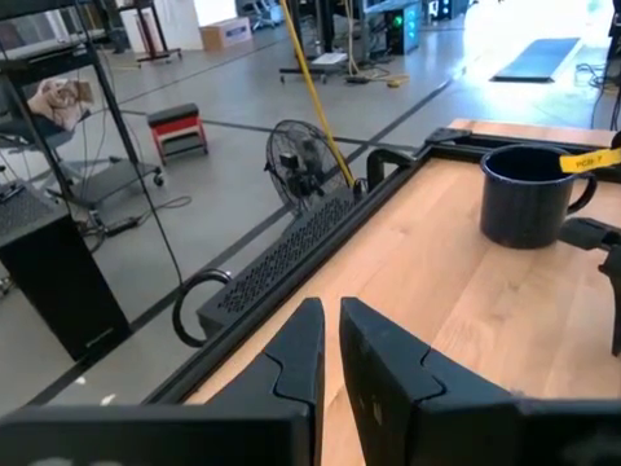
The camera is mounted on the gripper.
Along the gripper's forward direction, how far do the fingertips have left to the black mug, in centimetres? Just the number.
33.3
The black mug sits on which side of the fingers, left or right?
right
